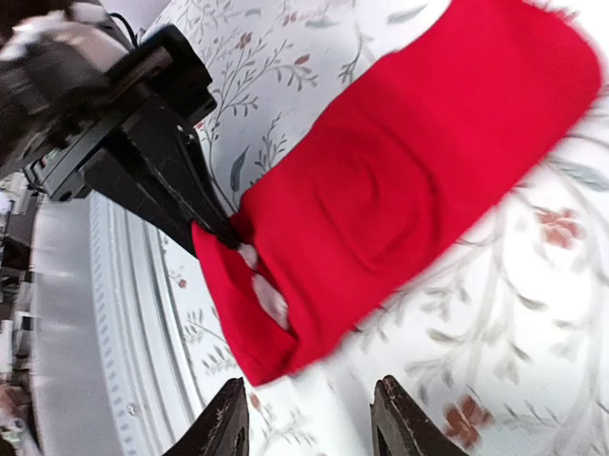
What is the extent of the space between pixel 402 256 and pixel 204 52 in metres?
0.27

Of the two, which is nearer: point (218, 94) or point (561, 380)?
point (561, 380)

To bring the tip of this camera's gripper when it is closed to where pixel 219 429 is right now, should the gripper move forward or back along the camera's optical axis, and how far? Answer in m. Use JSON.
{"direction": "back", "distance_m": 0.029}

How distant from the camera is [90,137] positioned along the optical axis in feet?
0.38

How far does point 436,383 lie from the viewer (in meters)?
0.10

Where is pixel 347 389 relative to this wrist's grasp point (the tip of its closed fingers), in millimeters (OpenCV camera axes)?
(15, 11, 21)

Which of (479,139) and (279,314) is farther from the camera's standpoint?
(279,314)

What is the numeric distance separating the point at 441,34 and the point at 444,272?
10.7 centimetres

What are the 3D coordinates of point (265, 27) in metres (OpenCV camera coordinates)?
(-0.031, -0.155, 0.219)

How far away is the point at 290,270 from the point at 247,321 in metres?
0.03

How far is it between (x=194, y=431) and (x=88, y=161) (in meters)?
0.11

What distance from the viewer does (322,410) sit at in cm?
11.7

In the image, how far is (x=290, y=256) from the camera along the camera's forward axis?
0.447ft

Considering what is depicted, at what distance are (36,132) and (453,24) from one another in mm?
169

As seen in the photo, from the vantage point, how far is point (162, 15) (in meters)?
0.44

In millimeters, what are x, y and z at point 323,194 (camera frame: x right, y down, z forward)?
(7, -13, 134)

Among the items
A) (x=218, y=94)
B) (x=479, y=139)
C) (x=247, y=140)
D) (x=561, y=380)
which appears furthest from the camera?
(x=218, y=94)

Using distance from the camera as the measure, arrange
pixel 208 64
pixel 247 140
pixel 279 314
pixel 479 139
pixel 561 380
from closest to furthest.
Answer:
1. pixel 561 380
2. pixel 479 139
3. pixel 279 314
4. pixel 247 140
5. pixel 208 64

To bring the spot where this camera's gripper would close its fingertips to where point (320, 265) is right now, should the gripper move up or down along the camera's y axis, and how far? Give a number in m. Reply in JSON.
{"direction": "up", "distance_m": 0.037}

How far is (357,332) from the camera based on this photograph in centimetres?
11.9

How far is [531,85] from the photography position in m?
0.10

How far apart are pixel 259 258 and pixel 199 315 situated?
0.06 metres

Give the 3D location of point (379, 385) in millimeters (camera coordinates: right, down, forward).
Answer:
(22, 48, 88)

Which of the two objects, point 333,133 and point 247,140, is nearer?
point 333,133

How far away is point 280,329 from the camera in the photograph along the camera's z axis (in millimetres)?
127

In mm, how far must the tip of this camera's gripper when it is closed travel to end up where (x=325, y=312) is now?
36

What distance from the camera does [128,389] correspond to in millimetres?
199
